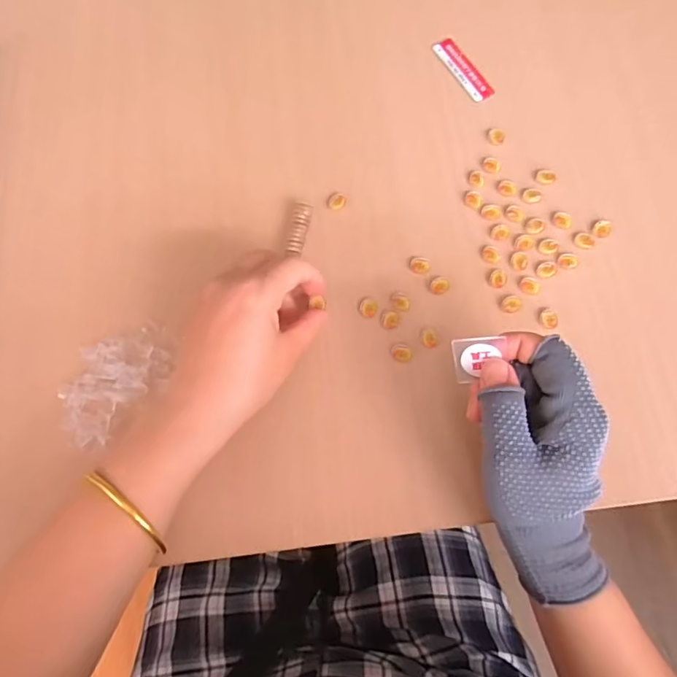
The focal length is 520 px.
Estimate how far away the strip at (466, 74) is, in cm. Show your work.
Edge pixels: (439, 41), (486, 99)
True span ≈ 6.4 cm
Apparent span = √((486 - 439)² + (99 - 41)²) = 75 px
Distance = focal length × true span / apparent span = 520 × 6.4 / 75 = 44.4 cm
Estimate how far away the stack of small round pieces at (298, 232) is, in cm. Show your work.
Edge pixels: (302, 202), (294, 256)
True span ≈ 4.2 cm
Apparent span = √((302 - 294)² + (256 - 202)²) = 55 px
Distance = focal length × true span / apparent span = 520 × 4.2 / 55 = 39.7 cm
